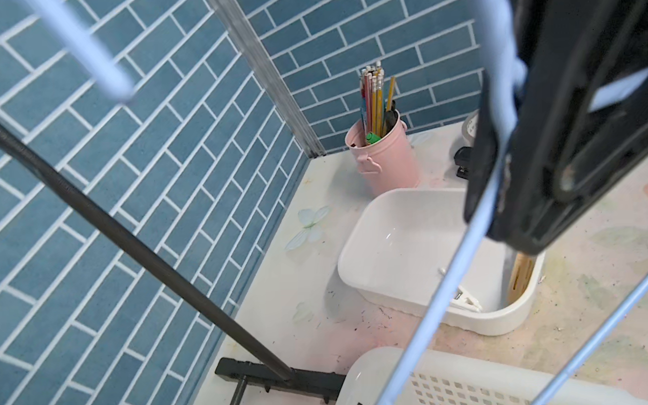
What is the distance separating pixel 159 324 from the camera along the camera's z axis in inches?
20.67

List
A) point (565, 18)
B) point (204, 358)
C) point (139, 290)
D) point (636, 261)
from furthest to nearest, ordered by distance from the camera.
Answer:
1. point (204, 358)
2. point (139, 290)
3. point (636, 261)
4. point (565, 18)

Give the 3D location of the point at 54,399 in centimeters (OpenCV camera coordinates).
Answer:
(-33.5, 22.9, 40.4)

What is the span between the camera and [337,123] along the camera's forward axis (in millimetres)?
827

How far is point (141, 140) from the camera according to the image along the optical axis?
551mm

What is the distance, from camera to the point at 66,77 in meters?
0.485

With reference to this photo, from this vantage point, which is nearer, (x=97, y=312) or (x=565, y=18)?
(x=565, y=18)

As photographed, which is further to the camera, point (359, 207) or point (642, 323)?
point (359, 207)

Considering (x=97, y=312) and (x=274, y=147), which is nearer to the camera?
(x=97, y=312)

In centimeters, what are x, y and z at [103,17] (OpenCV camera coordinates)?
(-32.1, -24.8, 53.4)

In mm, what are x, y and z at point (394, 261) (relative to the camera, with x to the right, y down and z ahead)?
(104, 85, 487)

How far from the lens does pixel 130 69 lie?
555mm

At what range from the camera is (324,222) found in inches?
25.47

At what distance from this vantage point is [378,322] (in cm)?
43.5

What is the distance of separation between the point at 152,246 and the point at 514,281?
518 mm

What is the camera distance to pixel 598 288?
13.28 inches

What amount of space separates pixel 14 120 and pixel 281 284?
409 mm

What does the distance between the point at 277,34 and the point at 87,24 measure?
0.330m

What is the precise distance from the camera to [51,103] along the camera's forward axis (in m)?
0.466

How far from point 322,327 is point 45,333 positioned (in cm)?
34.9

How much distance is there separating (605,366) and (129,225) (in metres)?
0.610

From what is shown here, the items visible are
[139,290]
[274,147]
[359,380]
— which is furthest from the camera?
[274,147]

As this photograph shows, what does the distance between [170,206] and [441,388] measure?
49.3cm
